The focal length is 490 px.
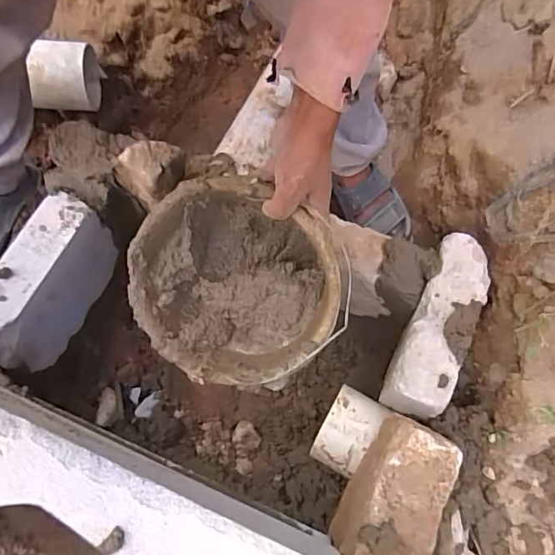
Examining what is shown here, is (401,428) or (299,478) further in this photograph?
(299,478)

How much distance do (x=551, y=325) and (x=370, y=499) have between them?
1.086ft

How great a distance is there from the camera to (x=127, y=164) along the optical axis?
73.2 cm

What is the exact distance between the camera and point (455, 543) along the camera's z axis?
0.544 metres

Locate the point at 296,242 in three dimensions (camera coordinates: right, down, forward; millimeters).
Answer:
(25, -46, 642)

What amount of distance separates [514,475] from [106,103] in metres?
0.945

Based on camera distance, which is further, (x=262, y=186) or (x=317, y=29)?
(x=262, y=186)

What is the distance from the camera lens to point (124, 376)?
867 millimetres

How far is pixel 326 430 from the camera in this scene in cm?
68.1

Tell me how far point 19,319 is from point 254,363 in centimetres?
38.2

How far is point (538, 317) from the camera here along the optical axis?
0.654 metres

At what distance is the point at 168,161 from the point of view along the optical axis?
76.2cm

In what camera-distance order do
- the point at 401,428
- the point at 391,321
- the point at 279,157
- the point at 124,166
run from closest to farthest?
1. the point at 279,157
2. the point at 401,428
3. the point at 124,166
4. the point at 391,321

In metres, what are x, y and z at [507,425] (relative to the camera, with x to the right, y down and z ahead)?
(0.298, 0.193, 0.638)

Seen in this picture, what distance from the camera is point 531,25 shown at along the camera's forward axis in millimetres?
744

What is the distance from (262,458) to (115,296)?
0.397 m

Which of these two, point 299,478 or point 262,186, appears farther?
point 299,478

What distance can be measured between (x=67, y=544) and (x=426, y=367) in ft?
1.503

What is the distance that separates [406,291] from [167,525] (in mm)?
439

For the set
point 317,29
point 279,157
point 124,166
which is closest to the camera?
point 317,29

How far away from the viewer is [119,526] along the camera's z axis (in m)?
0.388

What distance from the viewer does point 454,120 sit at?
82.8 centimetres

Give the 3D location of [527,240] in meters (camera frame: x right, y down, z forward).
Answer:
(0.334, -0.049, 0.658)
